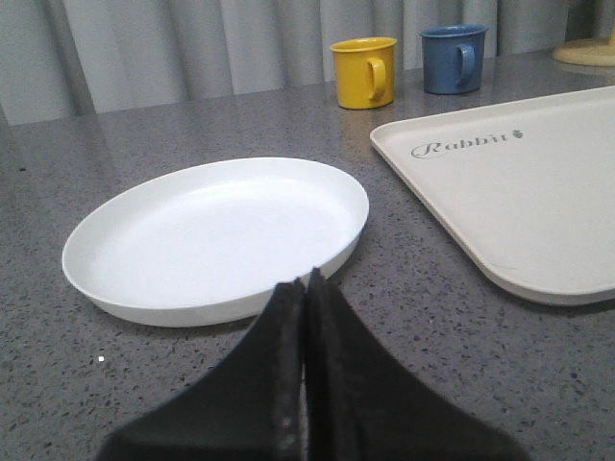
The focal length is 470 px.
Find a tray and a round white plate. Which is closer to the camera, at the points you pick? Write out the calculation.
Tray: pixel (515, 177), depth ≈ 33.9 cm
Round white plate: pixel (190, 249), depth ≈ 30.4 cm
Compare the depths: 30.4 < 33.9
Answer: round white plate
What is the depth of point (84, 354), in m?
0.226
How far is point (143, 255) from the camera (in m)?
0.304
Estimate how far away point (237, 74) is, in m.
0.699
